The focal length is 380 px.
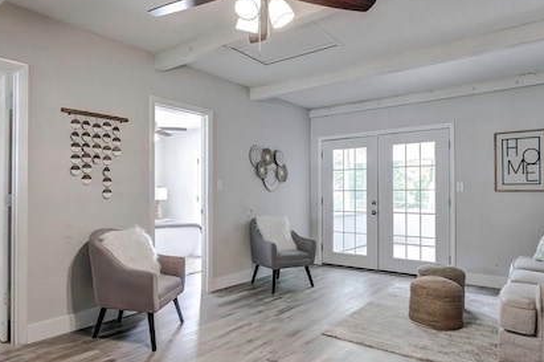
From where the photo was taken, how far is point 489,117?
5.25 m

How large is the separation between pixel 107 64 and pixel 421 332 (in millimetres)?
3556

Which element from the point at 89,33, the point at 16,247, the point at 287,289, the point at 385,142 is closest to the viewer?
the point at 16,247

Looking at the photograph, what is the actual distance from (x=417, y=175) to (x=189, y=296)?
355 cm

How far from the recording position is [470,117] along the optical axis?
5.36 meters

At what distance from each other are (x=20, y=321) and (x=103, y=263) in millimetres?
742

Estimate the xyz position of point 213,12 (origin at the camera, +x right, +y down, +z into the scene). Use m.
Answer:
(-0.47, -1.32, 2.96)

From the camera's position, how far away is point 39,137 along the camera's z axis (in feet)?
9.29

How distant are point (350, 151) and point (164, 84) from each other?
334 cm

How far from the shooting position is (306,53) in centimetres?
394

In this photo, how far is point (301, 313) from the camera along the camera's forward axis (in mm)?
3763

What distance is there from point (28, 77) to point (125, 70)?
92 cm

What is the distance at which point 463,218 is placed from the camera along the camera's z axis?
17.7 feet

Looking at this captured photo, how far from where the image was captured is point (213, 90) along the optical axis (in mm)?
4563

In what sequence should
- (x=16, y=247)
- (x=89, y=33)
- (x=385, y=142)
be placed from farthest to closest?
1. (x=385, y=142)
2. (x=89, y=33)
3. (x=16, y=247)

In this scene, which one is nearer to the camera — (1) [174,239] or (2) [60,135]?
(2) [60,135]

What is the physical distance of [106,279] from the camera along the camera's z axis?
287 centimetres

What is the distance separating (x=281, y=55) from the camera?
12.9 feet

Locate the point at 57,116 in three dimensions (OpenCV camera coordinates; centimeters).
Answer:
(-178, -54, 296)

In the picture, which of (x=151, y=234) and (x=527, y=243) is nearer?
(x=151, y=234)

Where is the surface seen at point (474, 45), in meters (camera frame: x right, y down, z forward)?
(1.75, -1.20, 3.67)

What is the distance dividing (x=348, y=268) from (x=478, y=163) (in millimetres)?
2267

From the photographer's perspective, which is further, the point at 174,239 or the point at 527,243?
the point at 174,239
